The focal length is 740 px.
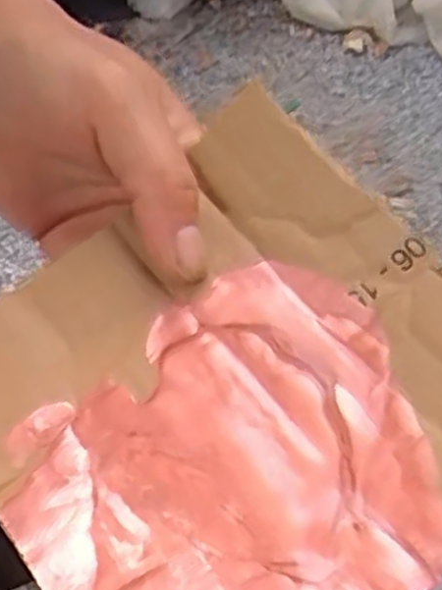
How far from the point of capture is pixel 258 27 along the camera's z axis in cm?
150.4

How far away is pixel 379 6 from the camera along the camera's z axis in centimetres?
141.2

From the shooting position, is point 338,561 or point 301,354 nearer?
point 338,561

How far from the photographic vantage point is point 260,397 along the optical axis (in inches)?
8.92

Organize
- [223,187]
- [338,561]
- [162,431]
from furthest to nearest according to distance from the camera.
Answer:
[223,187], [162,431], [338,561]

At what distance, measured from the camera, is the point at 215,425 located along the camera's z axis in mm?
226

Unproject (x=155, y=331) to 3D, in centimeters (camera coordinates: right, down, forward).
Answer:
(-2.1, 1.2, 24.3)

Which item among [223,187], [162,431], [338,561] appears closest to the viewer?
[338,561]

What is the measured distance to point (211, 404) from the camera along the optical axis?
0.23m

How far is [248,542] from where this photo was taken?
20.6 cm

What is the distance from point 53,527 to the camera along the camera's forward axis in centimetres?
21.2

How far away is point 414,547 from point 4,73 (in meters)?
0.19

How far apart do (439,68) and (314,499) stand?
1312 millimetres

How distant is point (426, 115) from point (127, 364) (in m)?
1.27

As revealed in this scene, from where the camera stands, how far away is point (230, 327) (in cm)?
23.7

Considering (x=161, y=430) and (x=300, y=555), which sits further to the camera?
(x=161, y=430)

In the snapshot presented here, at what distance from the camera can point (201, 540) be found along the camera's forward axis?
209mm

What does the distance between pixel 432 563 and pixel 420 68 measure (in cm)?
132.4

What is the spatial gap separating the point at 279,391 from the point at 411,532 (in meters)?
0.06

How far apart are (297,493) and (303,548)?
0.02 meters

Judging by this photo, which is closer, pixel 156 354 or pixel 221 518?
pixel 221 518

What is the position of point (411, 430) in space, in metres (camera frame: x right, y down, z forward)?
(0.056, 0.040, 0.212)

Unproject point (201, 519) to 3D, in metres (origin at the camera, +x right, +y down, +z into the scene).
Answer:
(-0.006, 0.066, 0.212)
